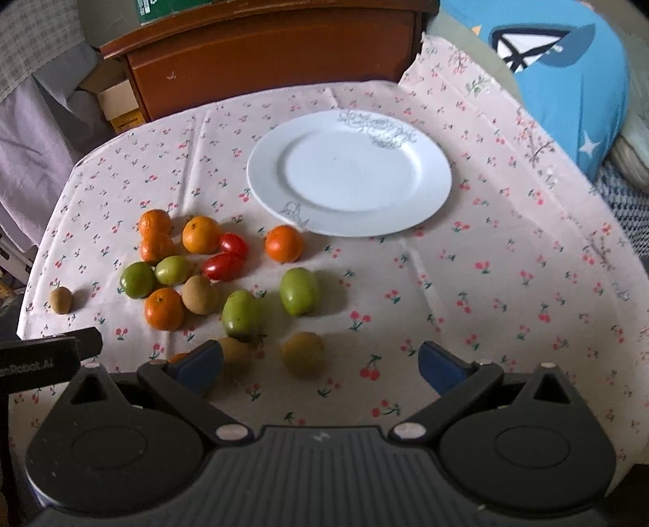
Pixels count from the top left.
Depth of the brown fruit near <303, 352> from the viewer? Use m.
About 0.174m.

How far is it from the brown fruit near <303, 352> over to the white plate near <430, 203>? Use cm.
About 16.9cm.

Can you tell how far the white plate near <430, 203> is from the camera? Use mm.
About 249mm.

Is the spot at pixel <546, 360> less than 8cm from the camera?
No.

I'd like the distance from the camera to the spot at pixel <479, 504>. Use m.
About 0.034m.

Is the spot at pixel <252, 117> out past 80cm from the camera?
No.

